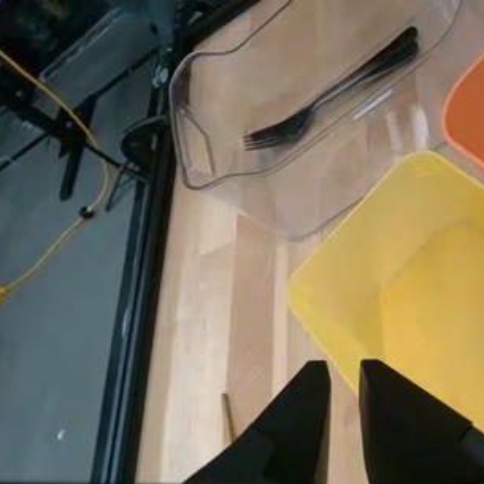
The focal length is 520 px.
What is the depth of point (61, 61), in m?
3.600
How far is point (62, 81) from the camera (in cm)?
358.0
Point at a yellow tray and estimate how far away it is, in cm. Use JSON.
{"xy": [445, 291], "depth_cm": 33.7}
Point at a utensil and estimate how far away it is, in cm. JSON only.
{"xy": [400, 53], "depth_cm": 44.1}
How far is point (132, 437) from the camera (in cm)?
45.4
